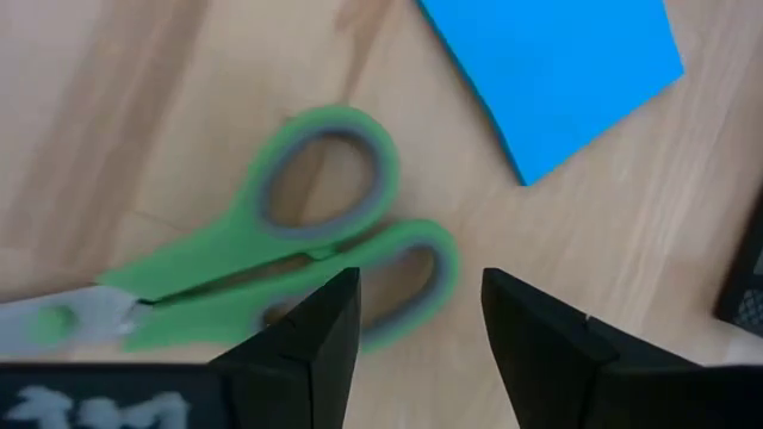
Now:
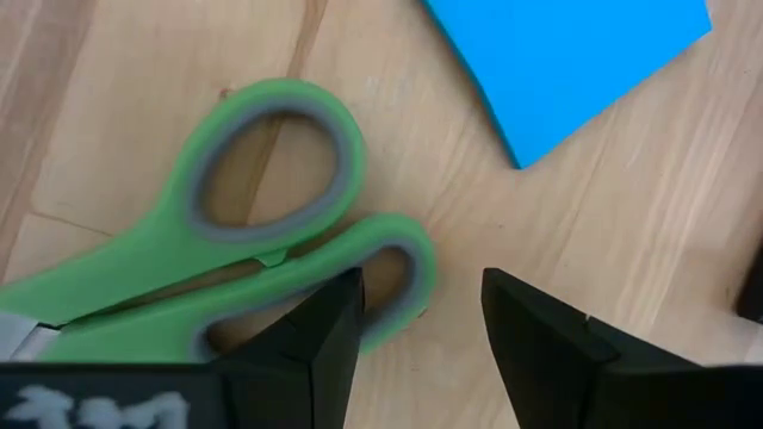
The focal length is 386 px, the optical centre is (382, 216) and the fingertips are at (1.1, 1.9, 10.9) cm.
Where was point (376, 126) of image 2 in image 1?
[407, 149]
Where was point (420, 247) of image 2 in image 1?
[444, 248]
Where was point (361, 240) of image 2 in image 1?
[395, 240]
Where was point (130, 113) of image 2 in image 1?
[214, 132]
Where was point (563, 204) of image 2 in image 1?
[561, 216]
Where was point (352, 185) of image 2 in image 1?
[387, 193]
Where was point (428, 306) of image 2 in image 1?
[448, 302]
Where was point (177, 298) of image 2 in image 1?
[240, 284]
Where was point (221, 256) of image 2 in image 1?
[277, 250]
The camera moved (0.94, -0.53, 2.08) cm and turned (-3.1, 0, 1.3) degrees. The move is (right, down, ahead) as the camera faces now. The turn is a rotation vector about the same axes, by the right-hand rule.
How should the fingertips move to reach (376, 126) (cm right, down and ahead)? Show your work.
Match in image 1: (407, 149)
Lens distortion: small
With the camera's turn undone = (407, 149) rotated by (3.1, 0, -1.3) degrees = (405, 127)
Parallax in x = 405 - 376 = 29 px
Pixels from centre = 405 - 382 = 23 px
Depth = (focal length * move right - pixels from centre * move ahead) / parallax = (386 * 0.94 - 23 * 2.08) / 29 = (362.84 - 47.84) / 29 = 315 / 29 = 10.9 cm
Right of the camera = (x - centre x) * depth / focal length = (376 - 382) * 10.9 / 386 = -0.2 cm
Down from the camera = (y - centre y) * depth / focal length = (126 - 216) * 10.9 / 386 = -2.5 cm
Offset = (right, down, depth) - fingertips = (-0.2, -2.5, 10.9) - (1.1, 1.9, 10.9) = (-1.3, -4.4, 0.0) cm
Is that point where the fingertips would close? no
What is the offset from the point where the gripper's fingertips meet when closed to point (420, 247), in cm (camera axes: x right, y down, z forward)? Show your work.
Match in image 1: (444, 248)
Lens distortion: small
With the camera's turn undone = (444, 248) rotated by (3.1, 0, -1.3) degrees = (444, 226)
Parallax in x = 444 - 420 = 24 px
Pixels from centre = 444 - 382 = 62 px
Depth = (focal length * move right - pixels from centre * move ahead) / parallax = (386 * 0.94 - 62 * 2.08) / 24 = (362.84 - 128.96) / 24 = 233.88 / 24 = 9.7 cm
Right of the camera = (x - centre x) * depth / focal length = (420 - 382) * 9.7 / 386 = 1.0 cm
Down from the camera = (y - centre y) * depth / focal length = (247 - 216) * 9.7 / 386 = 0.8 cm
Offset = (right, down, depth) - fingertips = (1.0, 0.8, 9.7) - (1.1, 1.9, 10.9) = (-0.1, -1.1, -1.2) cm
Is that point where the fingertips would close? maybe
